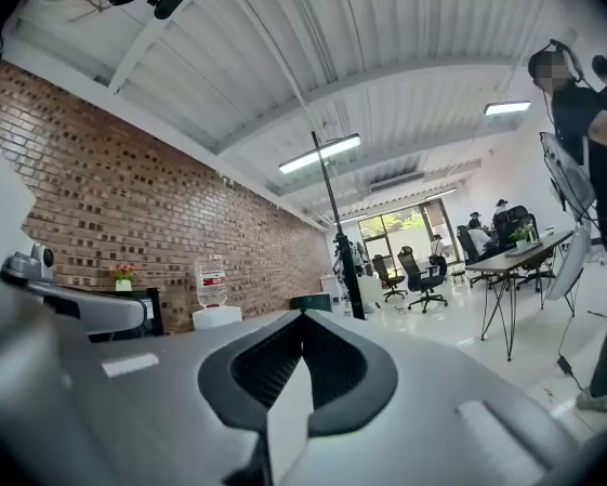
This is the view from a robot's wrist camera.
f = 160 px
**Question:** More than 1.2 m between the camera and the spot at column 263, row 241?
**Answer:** Yes

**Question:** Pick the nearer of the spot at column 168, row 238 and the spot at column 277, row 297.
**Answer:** spot at column 168, row 238

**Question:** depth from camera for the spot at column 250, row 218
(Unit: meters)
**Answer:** 2.03

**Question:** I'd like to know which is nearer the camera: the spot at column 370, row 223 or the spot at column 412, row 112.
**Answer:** spot at column 412, row 112

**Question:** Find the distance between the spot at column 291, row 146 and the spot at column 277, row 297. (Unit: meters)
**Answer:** 2.04

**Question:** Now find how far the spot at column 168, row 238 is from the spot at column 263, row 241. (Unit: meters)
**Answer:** 1.25

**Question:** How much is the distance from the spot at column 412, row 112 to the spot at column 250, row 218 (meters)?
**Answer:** 2.57

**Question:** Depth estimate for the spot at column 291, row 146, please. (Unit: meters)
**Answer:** 1.98

